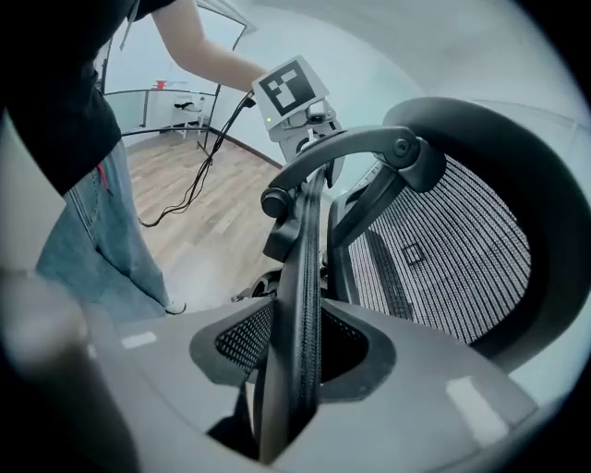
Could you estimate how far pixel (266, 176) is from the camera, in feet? The z-distance from the camera to pixel (266, 176) is 7.0 ft.
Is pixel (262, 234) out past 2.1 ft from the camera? yes
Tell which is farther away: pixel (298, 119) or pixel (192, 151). Comparing pixel (192, 151) and pixel (298, 119), the more distant object is pixel (192, 151).
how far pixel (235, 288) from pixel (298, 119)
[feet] The distance separating pixel (235, 288) and pixel (298, 119) is roughly 3.5 ft.
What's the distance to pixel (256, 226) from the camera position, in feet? Measured from the camera, pixel (256, 226) is 4.6 ft away.
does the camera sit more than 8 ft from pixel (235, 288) no
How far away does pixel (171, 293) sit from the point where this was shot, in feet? Pixel (171, 293) appears at a camera distance of 2.2 ft.
